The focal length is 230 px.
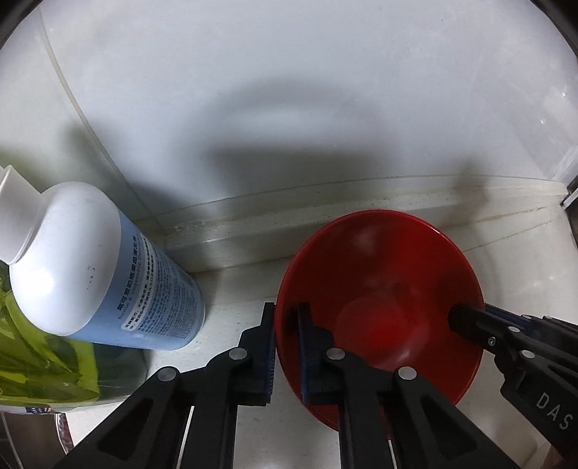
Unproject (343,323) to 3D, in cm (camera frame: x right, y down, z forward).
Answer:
(3.6, 5.9, 14.3)

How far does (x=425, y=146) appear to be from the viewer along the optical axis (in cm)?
11.4

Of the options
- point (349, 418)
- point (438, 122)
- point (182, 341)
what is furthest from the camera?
point (182, 341)

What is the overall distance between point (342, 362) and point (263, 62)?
10.7 centimetres

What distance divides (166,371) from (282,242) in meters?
0.107

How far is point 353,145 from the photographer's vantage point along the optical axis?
0.108 m

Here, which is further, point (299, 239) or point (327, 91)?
point (299, 239)

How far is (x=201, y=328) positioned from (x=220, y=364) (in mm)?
91

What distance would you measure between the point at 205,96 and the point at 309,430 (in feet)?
0.624

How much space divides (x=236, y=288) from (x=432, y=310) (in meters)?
0.140

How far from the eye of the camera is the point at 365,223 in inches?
4.92

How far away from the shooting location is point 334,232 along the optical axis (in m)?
0.120

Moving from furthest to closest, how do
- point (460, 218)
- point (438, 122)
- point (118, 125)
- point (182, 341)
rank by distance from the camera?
1. point (460, 218)
2. point (182, 341)
3. point (438, 122)
4. point (118, 125)

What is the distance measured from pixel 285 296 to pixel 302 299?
0.018 metres

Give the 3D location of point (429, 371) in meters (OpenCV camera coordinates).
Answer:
(0.088, 0.082, 0.106)

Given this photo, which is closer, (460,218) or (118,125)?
(118,125)

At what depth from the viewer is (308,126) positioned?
3.71 inches

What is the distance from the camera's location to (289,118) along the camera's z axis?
8.9 cm

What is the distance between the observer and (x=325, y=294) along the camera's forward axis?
0.135m

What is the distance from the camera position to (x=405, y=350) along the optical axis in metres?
0.131

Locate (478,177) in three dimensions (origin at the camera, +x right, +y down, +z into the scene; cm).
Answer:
(16.2, -5.2, 14.6)

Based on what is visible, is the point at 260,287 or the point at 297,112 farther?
the point at 260,287

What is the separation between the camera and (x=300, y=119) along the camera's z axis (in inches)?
3.55
